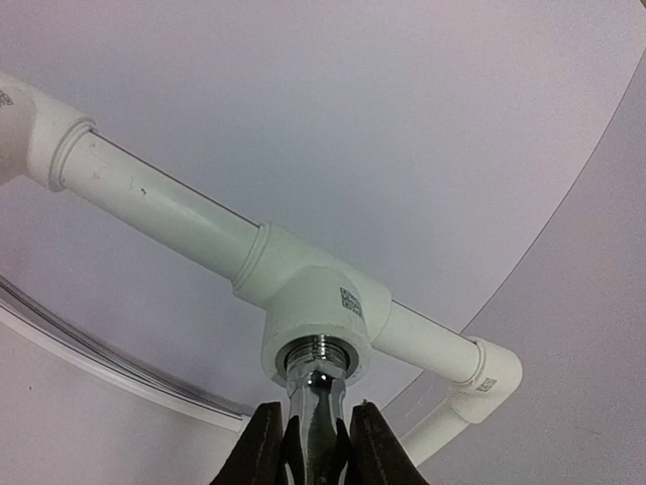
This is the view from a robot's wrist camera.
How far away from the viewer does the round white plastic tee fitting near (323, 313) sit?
The camera is 11.2 centimetres from the round white plastic tee fitting near (323, 313).
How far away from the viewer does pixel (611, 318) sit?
The camera is 26.5 centimetres from pixel (611, 318).
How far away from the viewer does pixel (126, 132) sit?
The camera is 35.2 centimetres from pixel (126, 132).
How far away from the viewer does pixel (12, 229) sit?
The camera is 39.0 centimetres from pixel (12, 229).
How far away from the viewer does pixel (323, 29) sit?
The camera is 32.0 centimetres from pixel (323, 29).
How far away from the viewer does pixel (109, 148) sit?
The camera is 11.7 centimetres from pixel (109, 148).
